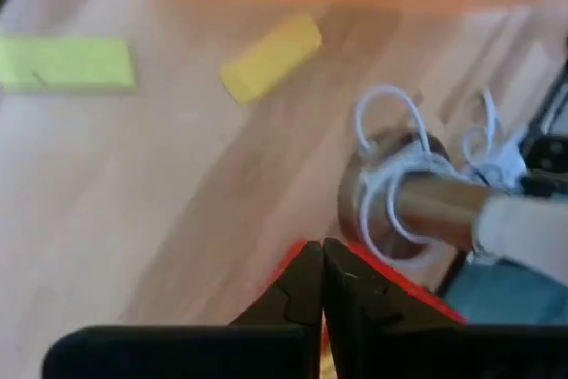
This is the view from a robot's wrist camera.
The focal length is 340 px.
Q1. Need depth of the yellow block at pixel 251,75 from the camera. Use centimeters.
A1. 17.9 cm

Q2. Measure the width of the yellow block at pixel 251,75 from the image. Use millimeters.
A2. 22 mm

